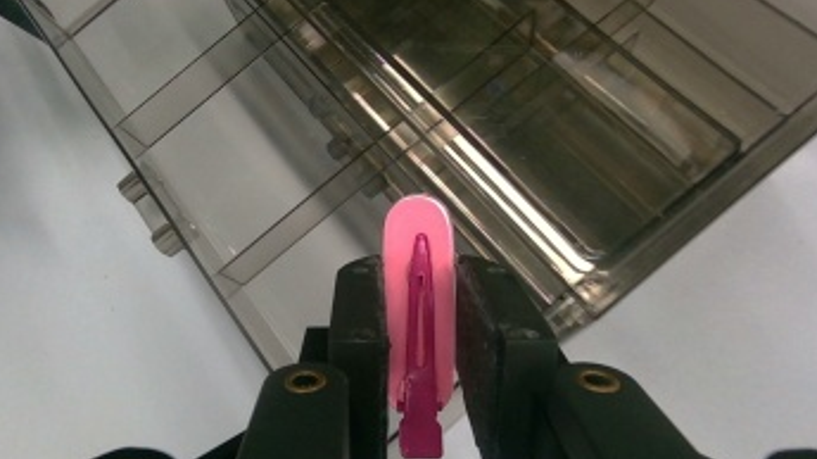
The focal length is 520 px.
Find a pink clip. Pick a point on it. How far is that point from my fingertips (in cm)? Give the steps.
Where the fingertips would meet: pixel (419, 313), depth ~ 11.2 cm
Pink clip: pixel (419, 279), depth ~ 9.6 cm
Ahead = object depth - fingertip depth = 9.6 - 11.2 = -1.6 cm
Right of the fingertips ~ -0.1 cm
Down from the fingertips ~ -0.7 cm
Total distance = sqrt(ahead**2 + right**2 + down**2) = sqrt((-1.6)**2 + (-0.1)**2 + (-0.7)**2) = 1.7 cm
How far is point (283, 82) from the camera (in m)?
0.282
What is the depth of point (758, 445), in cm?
19.6
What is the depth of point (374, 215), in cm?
25.0
